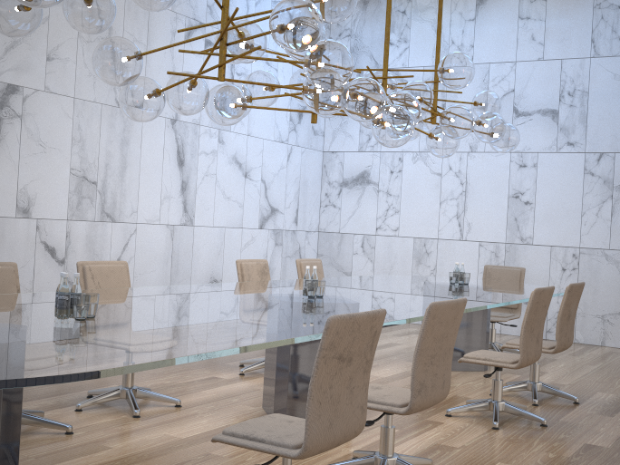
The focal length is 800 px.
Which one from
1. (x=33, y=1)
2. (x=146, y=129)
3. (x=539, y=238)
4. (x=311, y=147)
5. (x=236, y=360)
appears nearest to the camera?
(x=33, y=1)

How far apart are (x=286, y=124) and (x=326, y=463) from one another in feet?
25.1

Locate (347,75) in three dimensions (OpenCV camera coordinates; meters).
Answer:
(0.21, -0.87, 4.43)

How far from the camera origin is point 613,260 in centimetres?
1022

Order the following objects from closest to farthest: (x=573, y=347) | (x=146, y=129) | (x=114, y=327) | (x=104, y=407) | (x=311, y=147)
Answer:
(x=114, y=327) < (x=104, y=407) < (x=146, y=129) < (x=573, y=347) < (x=311, y=147)

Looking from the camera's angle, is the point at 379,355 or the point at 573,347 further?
the point at 573,347

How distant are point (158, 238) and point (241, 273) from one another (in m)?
2.50

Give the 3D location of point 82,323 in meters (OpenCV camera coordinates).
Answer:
(-1.03, 0.41, 3.68)

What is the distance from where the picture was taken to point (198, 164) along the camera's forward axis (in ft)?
32.8

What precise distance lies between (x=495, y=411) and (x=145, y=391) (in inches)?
97.8

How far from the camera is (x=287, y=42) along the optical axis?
413 centimetres

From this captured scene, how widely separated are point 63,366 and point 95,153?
6.24 meters

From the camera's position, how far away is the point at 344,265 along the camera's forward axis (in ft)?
40.3

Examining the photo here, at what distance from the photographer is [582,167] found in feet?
34.3

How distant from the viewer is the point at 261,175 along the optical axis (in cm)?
1115

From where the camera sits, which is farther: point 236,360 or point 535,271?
point 535,271

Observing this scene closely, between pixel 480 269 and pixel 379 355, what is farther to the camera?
pixel 480 269

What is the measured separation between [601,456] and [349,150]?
7860mm

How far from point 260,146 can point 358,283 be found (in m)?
4.24

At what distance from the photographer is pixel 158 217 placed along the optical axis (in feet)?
30.9

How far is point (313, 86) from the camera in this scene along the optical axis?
15.6 feet

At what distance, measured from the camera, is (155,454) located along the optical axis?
4.56m

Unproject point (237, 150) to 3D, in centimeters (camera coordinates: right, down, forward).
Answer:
(-95, -109, 1065)
